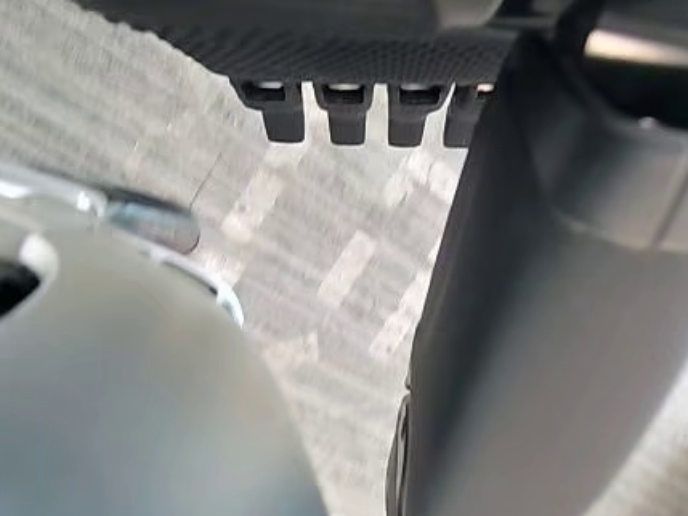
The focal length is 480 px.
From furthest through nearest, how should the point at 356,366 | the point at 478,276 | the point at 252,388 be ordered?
the point at 356,366 > the point at 252,388 > the point at 478,276

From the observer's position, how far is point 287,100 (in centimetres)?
16.9

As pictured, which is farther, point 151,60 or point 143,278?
point 151,60

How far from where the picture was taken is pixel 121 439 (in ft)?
0.21

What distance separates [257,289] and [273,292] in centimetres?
2.2

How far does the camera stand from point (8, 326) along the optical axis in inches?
2.70

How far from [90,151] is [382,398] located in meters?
0.51

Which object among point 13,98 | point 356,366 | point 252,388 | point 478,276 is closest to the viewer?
point 478,276

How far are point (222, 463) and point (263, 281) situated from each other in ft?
1.92

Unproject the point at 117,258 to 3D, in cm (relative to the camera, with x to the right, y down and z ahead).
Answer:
(-4.7, 0.0, 10.3)

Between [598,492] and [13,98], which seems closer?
[598,492]

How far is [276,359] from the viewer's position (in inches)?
26.05

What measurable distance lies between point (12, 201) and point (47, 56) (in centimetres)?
46.1

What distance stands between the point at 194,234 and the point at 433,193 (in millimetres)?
343

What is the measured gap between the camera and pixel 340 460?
0.70 metres

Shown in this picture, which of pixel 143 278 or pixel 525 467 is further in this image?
pixel 143 278

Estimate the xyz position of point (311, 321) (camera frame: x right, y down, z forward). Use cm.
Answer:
(-4.4, 8.9, 67.3)

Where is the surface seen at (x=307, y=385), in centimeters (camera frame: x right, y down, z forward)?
(-5.2, 18.2, 67.9)

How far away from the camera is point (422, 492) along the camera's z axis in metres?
0.07

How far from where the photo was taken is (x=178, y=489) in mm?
64

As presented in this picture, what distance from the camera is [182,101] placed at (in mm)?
603

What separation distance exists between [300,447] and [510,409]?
53 millimetres

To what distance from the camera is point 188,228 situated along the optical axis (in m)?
0.61
